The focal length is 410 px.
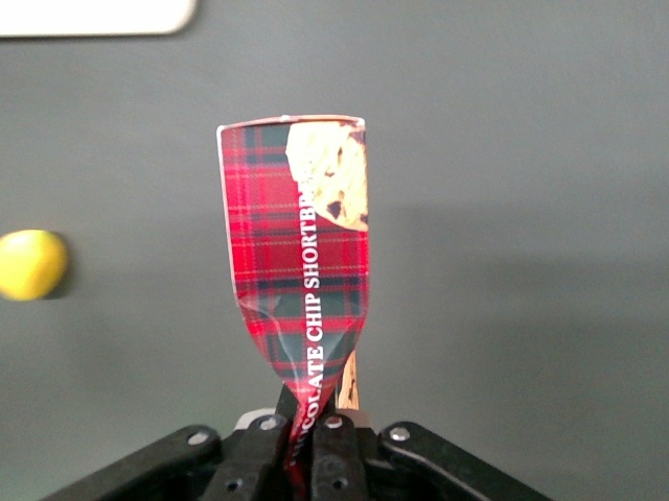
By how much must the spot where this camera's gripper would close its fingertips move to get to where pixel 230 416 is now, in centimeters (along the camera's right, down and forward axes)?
(-11.7, 14.2, 32.4)

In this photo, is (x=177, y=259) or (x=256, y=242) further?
(x=177, y=259)

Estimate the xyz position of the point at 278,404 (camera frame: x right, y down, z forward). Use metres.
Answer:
(-0.019, 0.049, 0.132)

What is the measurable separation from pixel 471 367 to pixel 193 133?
0.378 meters

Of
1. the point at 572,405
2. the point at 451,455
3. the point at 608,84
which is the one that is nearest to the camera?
the point at 451,455

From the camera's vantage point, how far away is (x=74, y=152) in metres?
0.422

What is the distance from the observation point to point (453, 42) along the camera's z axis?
35.4cm

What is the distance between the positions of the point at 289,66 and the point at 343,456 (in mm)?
361

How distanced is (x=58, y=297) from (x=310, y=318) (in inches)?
19.14

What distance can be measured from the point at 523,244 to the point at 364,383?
224 mm

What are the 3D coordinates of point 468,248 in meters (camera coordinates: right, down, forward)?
(0.130, -0.007, 0.400)

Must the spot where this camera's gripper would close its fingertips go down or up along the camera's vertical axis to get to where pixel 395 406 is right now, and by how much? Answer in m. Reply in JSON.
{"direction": "down", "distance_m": 0.117}

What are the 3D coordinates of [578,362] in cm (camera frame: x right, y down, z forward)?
(25.1, 11.1, 41.9)

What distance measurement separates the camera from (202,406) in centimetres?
48.9

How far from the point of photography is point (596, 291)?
0.397 metres

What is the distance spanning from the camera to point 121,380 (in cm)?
49.5

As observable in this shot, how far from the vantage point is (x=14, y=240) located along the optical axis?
1.363 feet

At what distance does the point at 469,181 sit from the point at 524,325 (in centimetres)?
16.0

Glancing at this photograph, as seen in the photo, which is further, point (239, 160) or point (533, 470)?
point (533, 470)

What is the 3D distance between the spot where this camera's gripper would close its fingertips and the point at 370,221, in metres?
0.258

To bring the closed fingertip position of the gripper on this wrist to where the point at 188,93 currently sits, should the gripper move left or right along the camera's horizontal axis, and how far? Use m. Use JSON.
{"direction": "left", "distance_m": 0.132}

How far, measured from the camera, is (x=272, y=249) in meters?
0.109

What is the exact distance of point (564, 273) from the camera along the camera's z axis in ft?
1.297

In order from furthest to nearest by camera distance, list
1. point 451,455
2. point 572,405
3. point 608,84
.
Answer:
point 572,405 → point 608,84 → point 451,455

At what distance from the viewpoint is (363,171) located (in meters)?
0.107

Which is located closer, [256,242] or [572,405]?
[256,242]

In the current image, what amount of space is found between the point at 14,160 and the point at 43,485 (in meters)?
0.437
